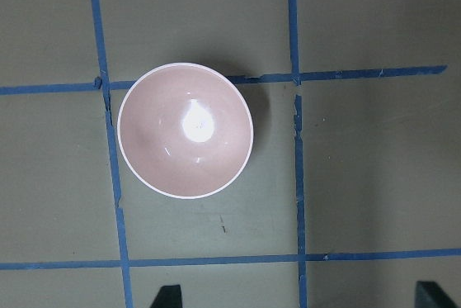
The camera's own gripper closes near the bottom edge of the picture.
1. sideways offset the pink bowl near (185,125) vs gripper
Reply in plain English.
Estimate: 113 millimetres left.
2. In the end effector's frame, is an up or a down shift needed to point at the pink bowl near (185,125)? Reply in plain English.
Go up.
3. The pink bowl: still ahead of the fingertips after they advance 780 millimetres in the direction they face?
No.
